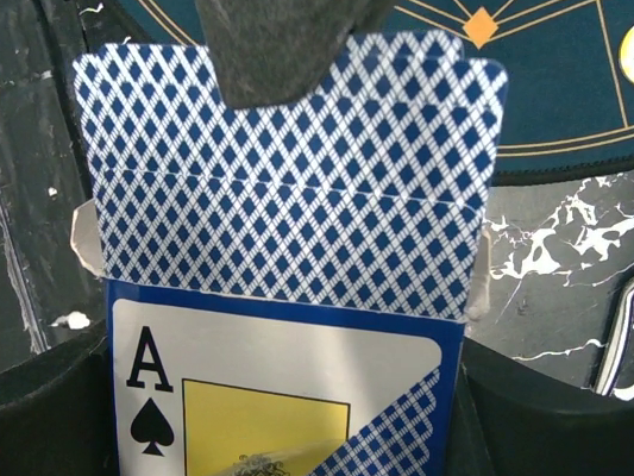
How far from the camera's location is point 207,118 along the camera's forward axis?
79 mm

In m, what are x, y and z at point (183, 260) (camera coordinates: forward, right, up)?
(0.085, -0.022, -0.004)

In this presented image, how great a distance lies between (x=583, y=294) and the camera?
0.324 metres

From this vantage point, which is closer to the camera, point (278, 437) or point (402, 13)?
point (278, 437)

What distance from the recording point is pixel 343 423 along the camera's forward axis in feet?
0.285

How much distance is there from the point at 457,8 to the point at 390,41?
0.857 feet

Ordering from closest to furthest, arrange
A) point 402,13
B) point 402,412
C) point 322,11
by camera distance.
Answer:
point 322,11 → point 402,412 → point 402,13

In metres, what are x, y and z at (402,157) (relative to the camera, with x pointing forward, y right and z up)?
(0.076, 0.012, 0.012)

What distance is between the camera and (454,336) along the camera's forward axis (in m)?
0.082

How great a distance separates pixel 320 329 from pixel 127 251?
3.5 centimetres

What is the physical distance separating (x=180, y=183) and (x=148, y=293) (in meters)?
0.021

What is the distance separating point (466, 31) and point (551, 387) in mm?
268

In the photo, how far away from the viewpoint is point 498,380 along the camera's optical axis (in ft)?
0.272

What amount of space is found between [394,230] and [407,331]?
0.017m

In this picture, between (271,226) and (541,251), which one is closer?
(271,226)

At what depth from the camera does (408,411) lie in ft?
0.281

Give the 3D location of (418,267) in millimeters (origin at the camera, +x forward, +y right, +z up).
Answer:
(80, 15, -4)

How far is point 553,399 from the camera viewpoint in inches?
2.87

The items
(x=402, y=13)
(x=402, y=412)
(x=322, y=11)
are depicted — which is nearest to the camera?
(x=322, y=11)

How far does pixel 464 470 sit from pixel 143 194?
68 mm

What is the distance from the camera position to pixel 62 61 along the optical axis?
327 millimetres

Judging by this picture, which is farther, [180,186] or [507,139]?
[507,139]

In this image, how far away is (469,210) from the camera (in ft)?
0.251
